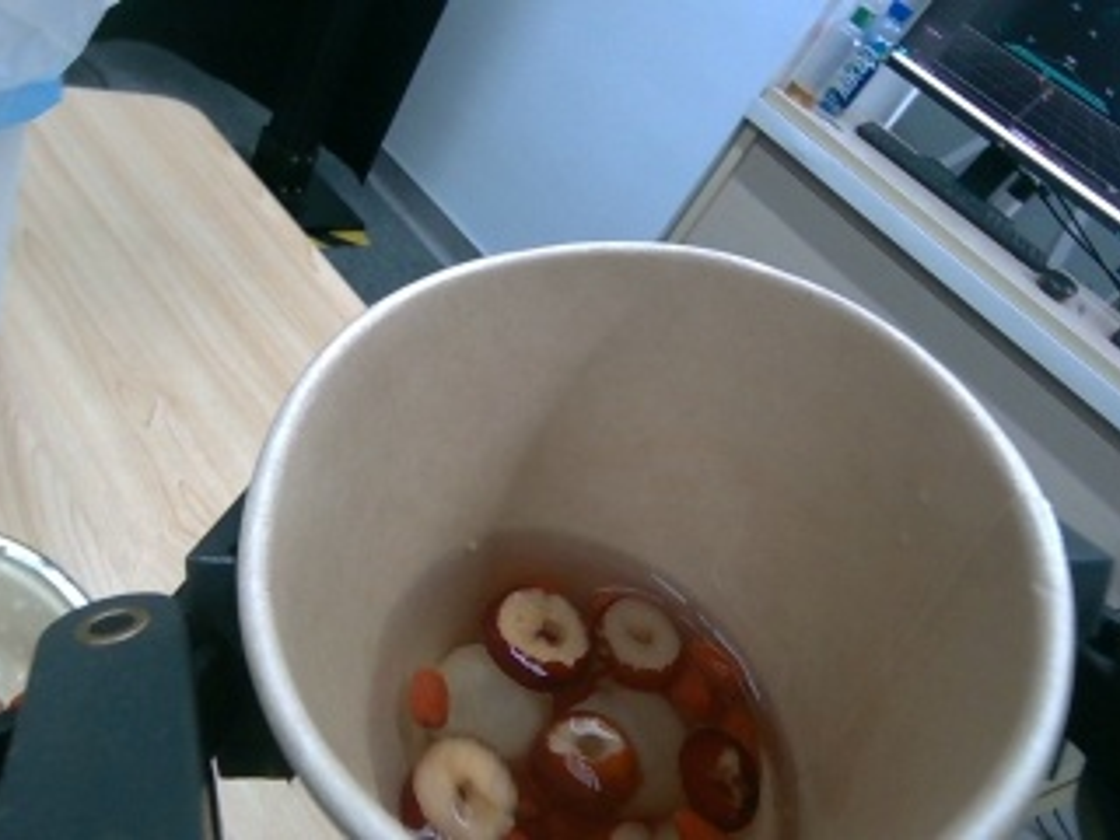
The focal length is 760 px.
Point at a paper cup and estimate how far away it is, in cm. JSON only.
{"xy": [652, 565], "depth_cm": 13.6}
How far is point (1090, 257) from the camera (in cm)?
164.3
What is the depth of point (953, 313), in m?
1.233
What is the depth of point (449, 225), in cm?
183.8
